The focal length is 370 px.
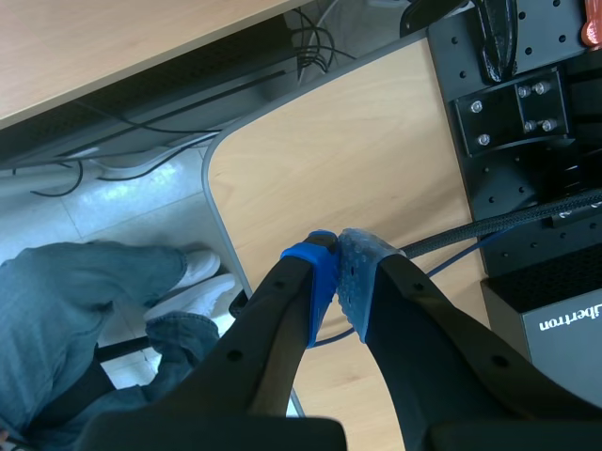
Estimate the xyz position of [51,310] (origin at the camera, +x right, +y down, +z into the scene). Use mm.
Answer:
(-449, 138, 650)

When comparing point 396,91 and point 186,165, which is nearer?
point 396,91

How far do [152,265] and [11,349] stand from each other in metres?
0.356

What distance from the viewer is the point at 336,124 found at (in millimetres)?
353

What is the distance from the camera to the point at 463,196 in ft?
1.215

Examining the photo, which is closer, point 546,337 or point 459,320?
point 459,320

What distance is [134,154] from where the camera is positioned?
1.102 m

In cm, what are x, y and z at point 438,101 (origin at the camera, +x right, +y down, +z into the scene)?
(12.7, -12.5, 34.8)

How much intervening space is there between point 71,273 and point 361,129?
2.068 ft

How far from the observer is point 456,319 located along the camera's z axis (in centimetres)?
7.7

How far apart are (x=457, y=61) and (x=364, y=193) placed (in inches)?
5.72

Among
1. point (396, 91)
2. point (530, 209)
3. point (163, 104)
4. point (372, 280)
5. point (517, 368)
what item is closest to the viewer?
point (517, 368)

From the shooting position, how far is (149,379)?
4.202 feet

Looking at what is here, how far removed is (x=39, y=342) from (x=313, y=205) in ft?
1.920

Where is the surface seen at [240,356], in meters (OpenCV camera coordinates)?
(-0.012, 0.023, 0.069)

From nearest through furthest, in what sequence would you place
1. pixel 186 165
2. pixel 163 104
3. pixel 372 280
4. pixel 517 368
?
pixel 517 368 → pixel 372 280 → pixel 163 104 → pixel 186 165

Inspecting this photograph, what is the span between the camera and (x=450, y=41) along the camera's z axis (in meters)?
0.330

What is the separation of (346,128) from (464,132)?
10.9 centimetres

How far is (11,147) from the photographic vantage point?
0.547 meters

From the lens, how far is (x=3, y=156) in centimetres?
55.2

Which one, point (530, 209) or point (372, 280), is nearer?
point (372, 280)

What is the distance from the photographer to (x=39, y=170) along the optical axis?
0.883 meters

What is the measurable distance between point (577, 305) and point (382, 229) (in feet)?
0.591
